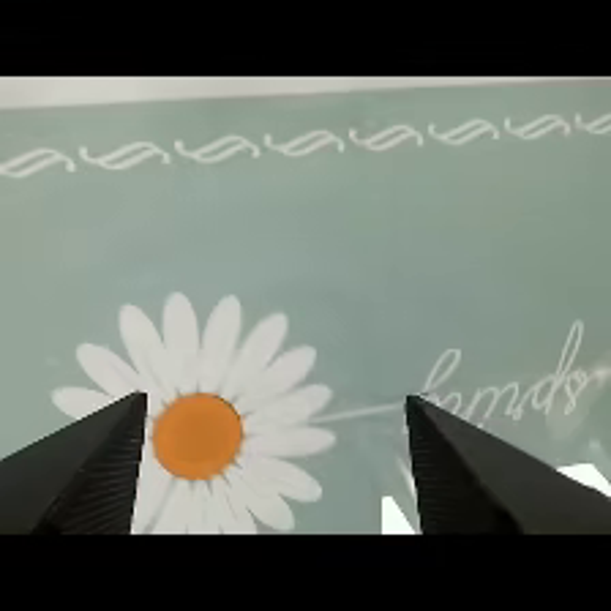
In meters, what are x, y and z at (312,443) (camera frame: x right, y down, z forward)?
(0.012, 0.056, 0.291)

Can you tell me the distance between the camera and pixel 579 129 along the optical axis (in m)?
0.291

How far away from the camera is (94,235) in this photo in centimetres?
24.9

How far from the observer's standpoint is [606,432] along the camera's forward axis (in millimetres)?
331

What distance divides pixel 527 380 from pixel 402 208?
0.107 metres

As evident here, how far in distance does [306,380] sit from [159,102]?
0.128 meters

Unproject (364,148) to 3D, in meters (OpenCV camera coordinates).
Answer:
(0.032, -0.069, 0.268)

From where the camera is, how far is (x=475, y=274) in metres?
0.294

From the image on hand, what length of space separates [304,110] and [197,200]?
0.181ft

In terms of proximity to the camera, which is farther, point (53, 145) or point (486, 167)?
point (486, 167)

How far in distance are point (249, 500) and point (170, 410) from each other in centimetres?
5.6

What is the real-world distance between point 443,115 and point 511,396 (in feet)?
0.443

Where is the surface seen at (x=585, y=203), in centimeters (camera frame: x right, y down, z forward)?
(13.8, -5.2, 30.0)

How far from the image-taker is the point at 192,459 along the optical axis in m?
0.276

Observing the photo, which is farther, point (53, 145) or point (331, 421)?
point (331, 421)

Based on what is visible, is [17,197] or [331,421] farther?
[331,421]

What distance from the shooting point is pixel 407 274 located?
0.286m

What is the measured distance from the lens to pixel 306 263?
0.273 meters

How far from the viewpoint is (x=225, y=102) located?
250mm

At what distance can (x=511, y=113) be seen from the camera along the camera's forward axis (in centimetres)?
28.1

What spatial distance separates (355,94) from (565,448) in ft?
0.662
